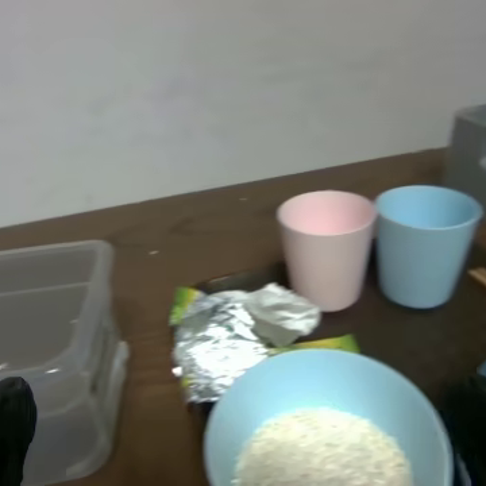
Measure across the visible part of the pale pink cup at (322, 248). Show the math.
Actual size ≈ 6.7 cm
Endpoints: (283, 242), (368, 257)
Size in pixels = √((368 − 283)² + (257 − 242)²) = 86 px
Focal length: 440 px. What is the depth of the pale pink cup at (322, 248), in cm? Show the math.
Depth = focal length × actual size ÷ size in pixels = 440 × 6.7 ÷ 86 = 34.3 cm
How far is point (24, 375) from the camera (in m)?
0.214
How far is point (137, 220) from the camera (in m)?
0.561
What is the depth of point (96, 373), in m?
0.257
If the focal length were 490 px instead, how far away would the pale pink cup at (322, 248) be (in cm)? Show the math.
Depth = focal length × actual size ÷ size in pixels = 490 × 6.7 ÷ 86 = 38.2 cm
